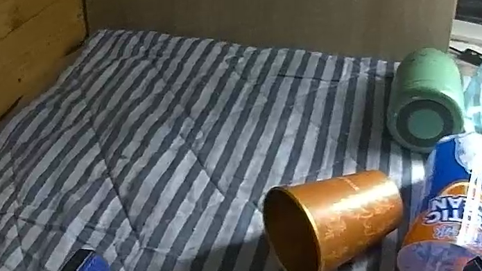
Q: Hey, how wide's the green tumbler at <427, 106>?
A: 7.5 centimetres.
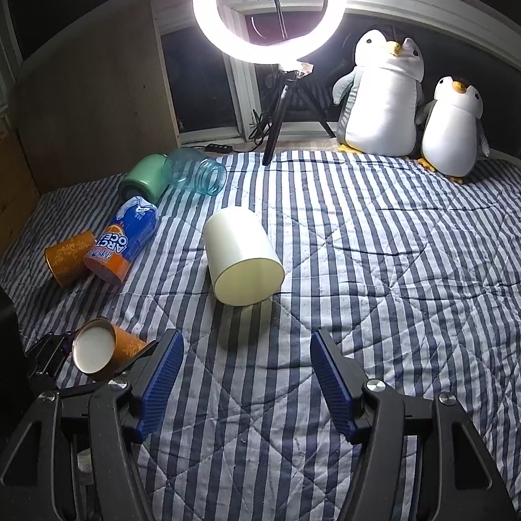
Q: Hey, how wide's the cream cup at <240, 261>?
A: 7.2 centimetres.
